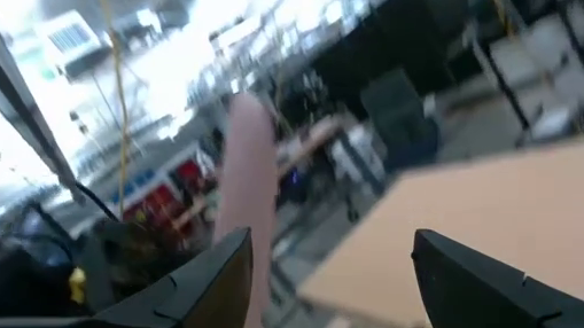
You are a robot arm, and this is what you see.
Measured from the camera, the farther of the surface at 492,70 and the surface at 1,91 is the surface at 492,70.
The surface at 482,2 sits 2.41 metres from the camera.
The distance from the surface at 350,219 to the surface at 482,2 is 2.12 metres.
